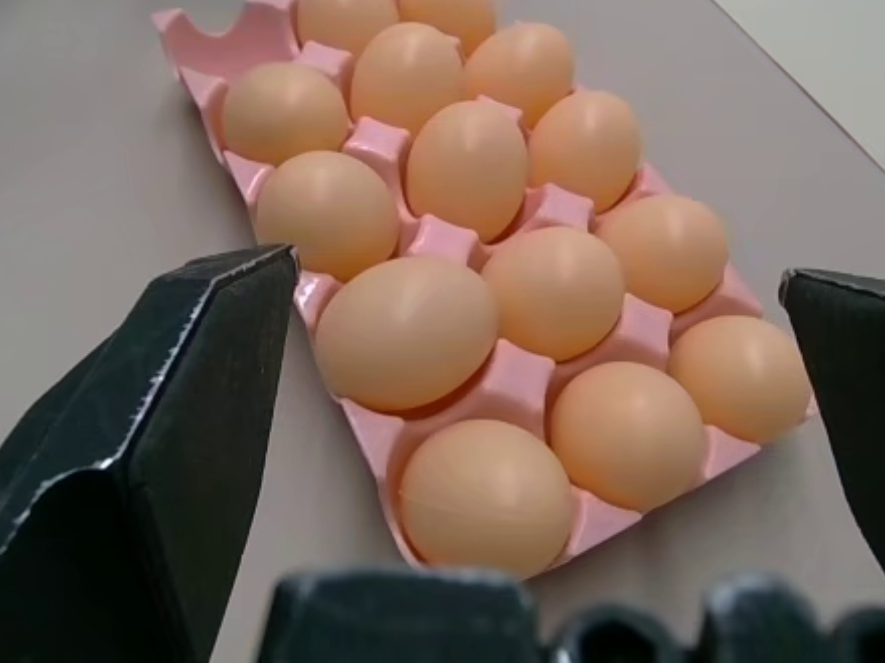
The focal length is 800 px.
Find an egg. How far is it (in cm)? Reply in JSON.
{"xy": [487, 503], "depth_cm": 18.3}
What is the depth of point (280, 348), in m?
0.095
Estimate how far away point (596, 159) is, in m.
0.270
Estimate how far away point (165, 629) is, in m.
0.063
